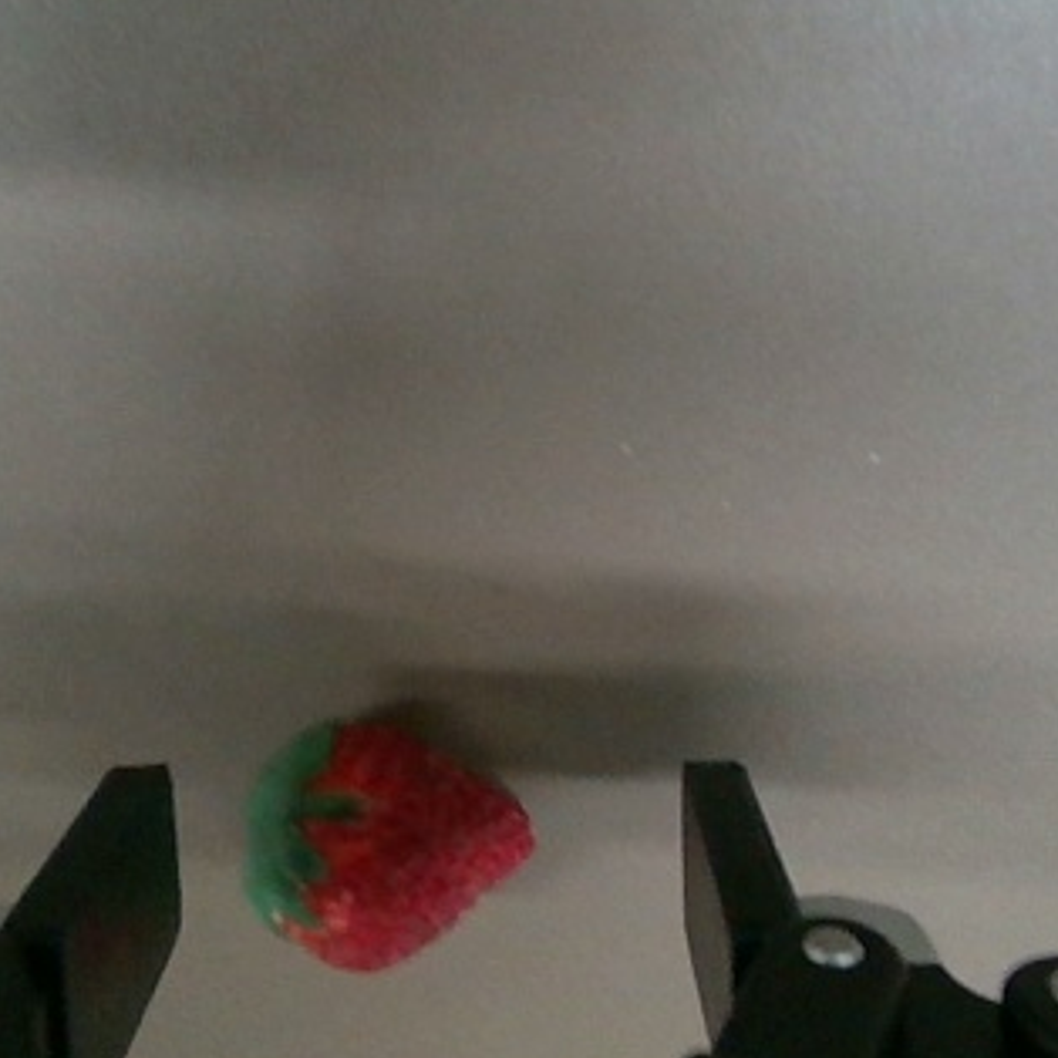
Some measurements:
Q: How broad is the strawberry (centimetres)? Just the number.
A: 3
